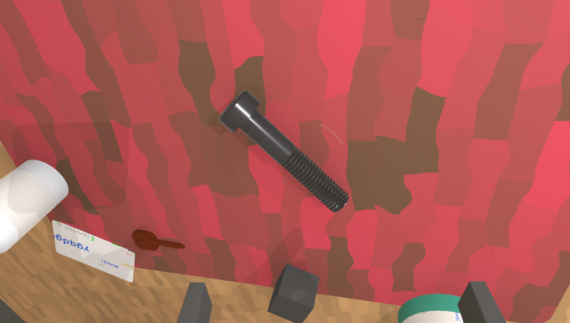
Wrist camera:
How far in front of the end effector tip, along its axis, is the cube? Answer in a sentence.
In the pointing direction, the distance still to close between the jaws and the cube is 84 millimetres.

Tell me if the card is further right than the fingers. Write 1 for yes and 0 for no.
0

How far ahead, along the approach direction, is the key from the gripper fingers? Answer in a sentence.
Projected onto the approach axis, the distance from the fingertips to the key comes to 133 millimetres.

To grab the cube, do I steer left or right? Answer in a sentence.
To reach the cube, the hand has to go left.

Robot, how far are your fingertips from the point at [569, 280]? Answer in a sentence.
The gap from the gripper tips to the point at [569, 280] is around 219 millimetres.

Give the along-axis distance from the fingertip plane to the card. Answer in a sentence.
Only counting the approach direction, the card is forward of the fingertip plane by 147 millimetres.

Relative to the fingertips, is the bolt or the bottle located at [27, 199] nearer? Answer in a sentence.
The fingertips lie closer to one of the bolt and the bottle located at [27, 199]: the bolt.

